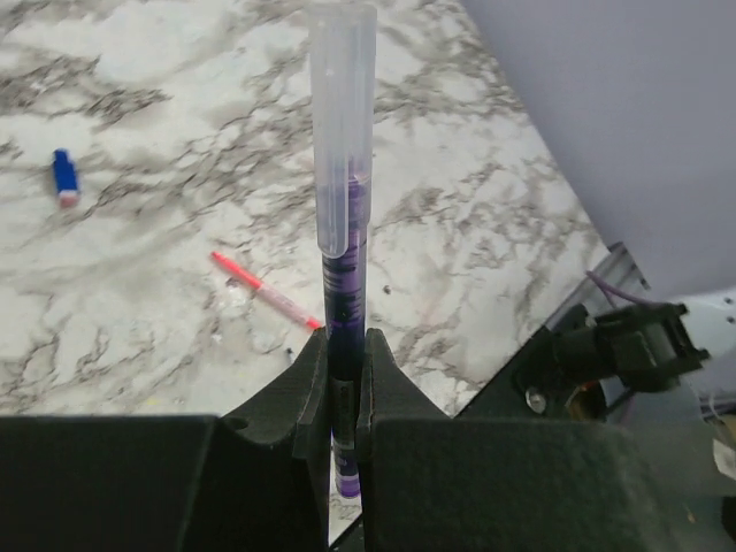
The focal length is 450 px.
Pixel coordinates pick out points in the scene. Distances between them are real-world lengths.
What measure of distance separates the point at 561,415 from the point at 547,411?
0.027 meters

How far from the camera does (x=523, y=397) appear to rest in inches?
19.61

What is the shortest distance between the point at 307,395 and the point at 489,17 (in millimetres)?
824

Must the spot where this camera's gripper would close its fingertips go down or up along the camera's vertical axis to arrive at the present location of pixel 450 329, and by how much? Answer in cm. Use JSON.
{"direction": "down", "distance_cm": 3.1}

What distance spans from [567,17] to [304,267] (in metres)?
0.587

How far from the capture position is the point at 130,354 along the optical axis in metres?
0.300

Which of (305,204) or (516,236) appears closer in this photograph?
(305,204)

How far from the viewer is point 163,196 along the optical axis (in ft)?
1.146

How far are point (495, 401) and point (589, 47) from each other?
549 mm

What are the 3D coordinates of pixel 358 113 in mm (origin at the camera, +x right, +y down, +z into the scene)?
(-2, -29, 77)

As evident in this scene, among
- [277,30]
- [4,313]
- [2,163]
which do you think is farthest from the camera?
[277,30]

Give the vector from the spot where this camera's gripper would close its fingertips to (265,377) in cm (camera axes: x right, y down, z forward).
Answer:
(-7.5, 5.5, 19.7)

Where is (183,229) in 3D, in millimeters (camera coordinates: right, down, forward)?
(-147, -41, 349)

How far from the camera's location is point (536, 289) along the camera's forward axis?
583 millimetres

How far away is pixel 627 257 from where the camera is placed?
29.34 inches

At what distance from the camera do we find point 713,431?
71.7cm

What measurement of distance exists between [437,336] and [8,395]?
1.126 feet

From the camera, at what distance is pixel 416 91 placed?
0.582 m

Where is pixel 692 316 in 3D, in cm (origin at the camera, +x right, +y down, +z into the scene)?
(30.7, 3.4, 42.6)

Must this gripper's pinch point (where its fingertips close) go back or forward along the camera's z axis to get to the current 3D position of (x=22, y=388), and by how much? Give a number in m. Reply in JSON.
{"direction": "forward", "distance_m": 0.114}

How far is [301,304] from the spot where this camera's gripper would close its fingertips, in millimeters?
243

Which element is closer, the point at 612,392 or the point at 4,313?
the point at 4,313

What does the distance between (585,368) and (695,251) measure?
13.14 inches

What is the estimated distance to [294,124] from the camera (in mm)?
448

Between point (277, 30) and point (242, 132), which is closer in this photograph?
point (242, 132)

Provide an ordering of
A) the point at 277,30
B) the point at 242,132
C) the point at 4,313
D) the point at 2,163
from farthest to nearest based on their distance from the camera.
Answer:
the point at 277,30 → the point at 242,132 → the point at 2,163 → the point at 4,313

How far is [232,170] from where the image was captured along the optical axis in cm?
39.1
